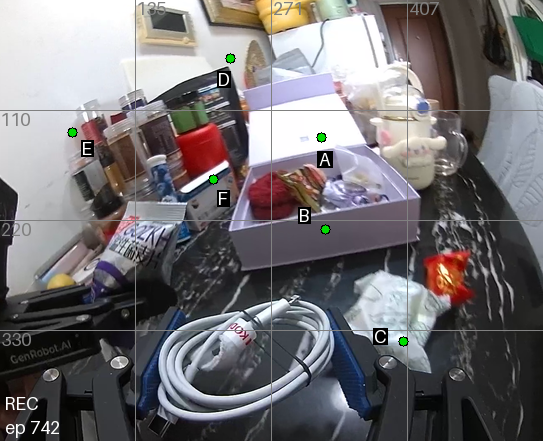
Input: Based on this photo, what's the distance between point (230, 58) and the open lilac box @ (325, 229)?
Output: 0.934 m
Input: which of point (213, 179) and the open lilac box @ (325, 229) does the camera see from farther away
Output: Point (213, 179)
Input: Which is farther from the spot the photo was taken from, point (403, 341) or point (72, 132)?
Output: Point (72, 132)
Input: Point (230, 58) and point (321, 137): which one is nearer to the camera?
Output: Point (321, 137)
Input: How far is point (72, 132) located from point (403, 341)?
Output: 0.652 m
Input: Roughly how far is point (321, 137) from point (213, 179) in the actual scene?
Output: 0.220 m
